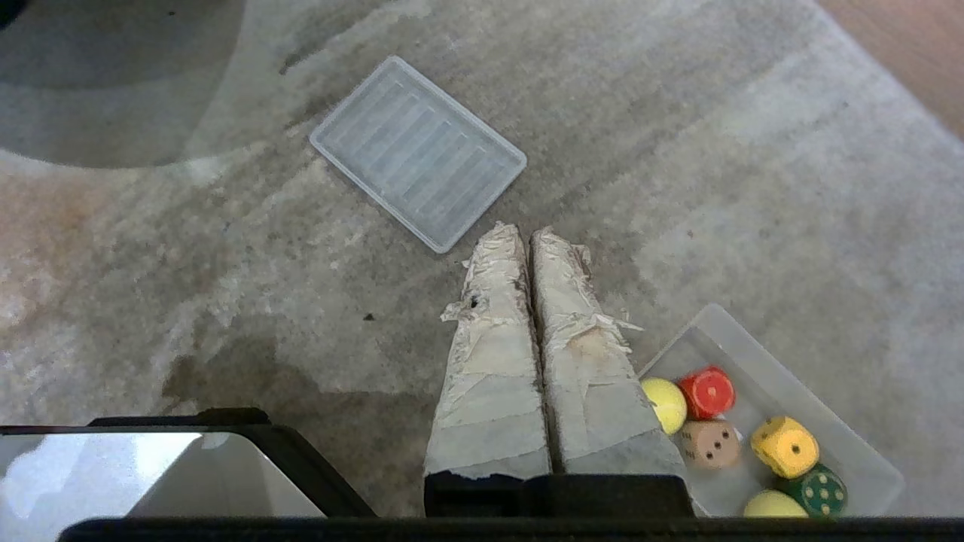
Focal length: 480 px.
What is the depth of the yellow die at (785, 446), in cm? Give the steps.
Physical span ~ 5.8 cm
Opposite edges: (767, 465), (804, 428)
Span in the image = sqrt((804 - 767)**2 + (465 - 428)**2) = 52 px
Depth = focal length * physical span / span in the image = 480 * 5.8 / 52 = 53.5 cm
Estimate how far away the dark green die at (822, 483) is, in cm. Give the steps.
Physical span ~ 5.0 cm
Opposite edges: (803, 506), (833, 472)
Span in the image = sqrt((833 - 803)**2 + (506 - 472)**2) = 45 px
Depth = focal length * physical span / span in the image = 480 * 5.0 / 45 = 53.3 cm
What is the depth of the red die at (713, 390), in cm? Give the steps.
Physical span ~ 5.7 cm
Opposite edges: (686, 402), (731, 383)
Span in the image = sqrt((731 - 686)**2 + (402 - 383)**2) = 49 px
Depth = focal length * physical span / span in the image = 480 * 5.7 / 49 = 55.8 cm
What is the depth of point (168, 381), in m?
0.642
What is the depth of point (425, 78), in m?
0.709
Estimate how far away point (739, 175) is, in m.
0.651
